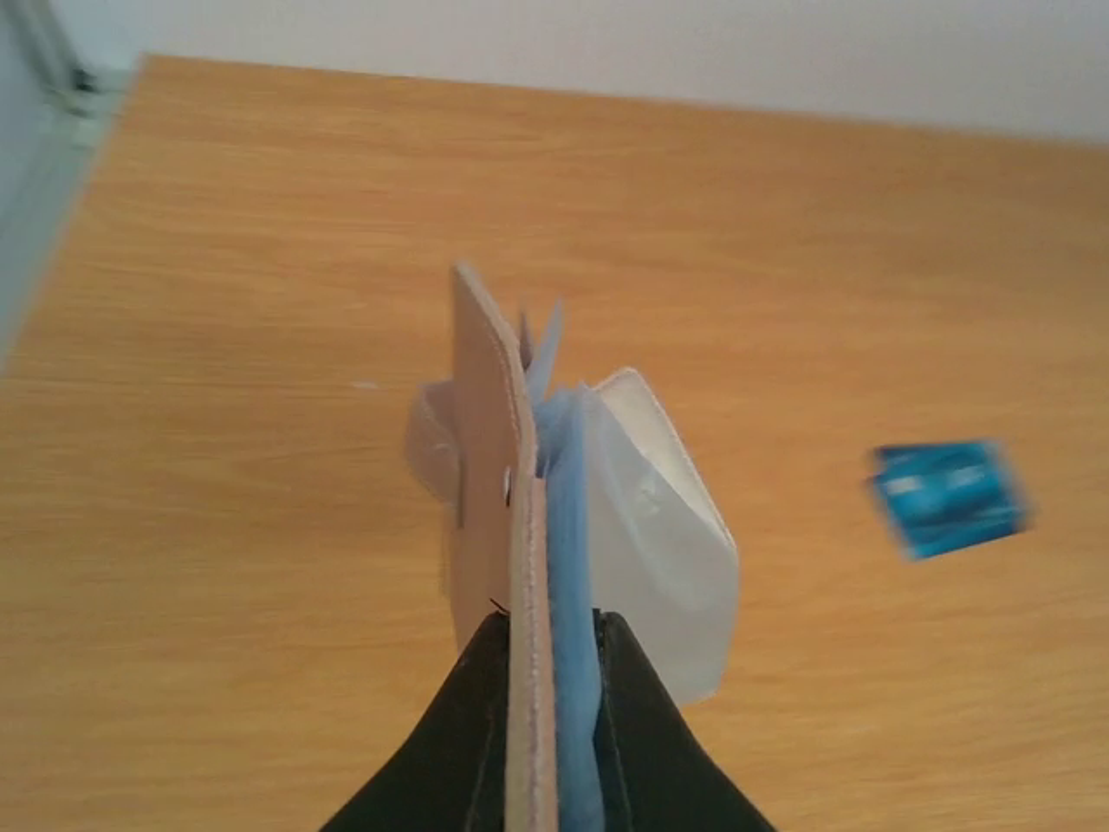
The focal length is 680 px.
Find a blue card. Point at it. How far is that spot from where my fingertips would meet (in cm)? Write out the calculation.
Where the fingertips would meet: at (553, 651), depth ≈ 9.5 cm
Blue card: at (948, 498), depth ≈ 40.3 cm
Ahead = object depth - fingertip depth = 40.3 - 9.5 = 30.8 cm
Right of the fingertips ≈ 23.9 cm
Down from the fingertips ≈ 1.8 cm
Straight-line distance = √(ahead² + right² + down²) = √(30.8² + 23.9² + 1.8²) = 39.0 cm
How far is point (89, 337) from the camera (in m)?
0.39
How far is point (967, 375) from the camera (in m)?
0.46
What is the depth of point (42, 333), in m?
0.39
